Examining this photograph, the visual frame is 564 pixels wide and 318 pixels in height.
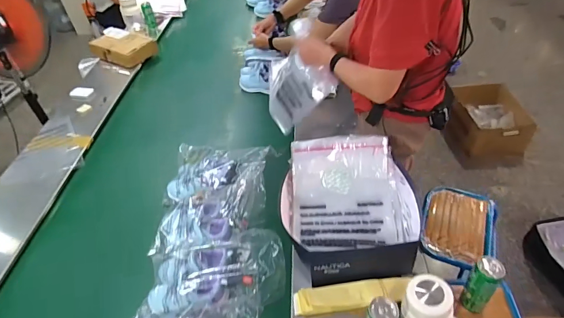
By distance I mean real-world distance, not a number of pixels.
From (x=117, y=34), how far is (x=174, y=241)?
1222 millimetres

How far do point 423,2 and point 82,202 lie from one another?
1.123 meters

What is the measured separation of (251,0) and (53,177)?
1422 mm

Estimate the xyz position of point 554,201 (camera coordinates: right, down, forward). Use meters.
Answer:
(1.222, 0.190, 1.615)

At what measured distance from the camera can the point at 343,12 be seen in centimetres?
125.5

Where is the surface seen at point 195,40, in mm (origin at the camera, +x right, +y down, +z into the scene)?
(-507, -701, 2124)

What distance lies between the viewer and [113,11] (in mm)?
2194

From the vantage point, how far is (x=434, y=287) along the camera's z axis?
0.705 meters

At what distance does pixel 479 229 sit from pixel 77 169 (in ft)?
4.382

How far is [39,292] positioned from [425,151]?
174.0 centimetres

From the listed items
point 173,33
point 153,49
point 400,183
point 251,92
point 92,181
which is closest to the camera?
point 400,183

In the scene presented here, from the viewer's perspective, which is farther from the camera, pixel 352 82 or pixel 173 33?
pixel 173 33

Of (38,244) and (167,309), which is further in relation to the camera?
(38,244)

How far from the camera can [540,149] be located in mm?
1706

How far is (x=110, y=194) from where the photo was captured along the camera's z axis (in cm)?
119.1

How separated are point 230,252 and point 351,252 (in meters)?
0.298

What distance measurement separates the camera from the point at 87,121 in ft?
4.600

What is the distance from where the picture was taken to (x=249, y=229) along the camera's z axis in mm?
960

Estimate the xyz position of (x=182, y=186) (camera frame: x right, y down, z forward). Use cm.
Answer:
(-29.9, 8.4, 107.8)

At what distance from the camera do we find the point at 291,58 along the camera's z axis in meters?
1.168

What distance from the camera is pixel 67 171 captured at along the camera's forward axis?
1205mm

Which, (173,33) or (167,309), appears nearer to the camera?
(167,309)

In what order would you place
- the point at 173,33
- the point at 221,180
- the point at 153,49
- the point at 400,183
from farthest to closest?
the point at 173,33, the point at 153,49, the point at 221,180, the point at 400,183
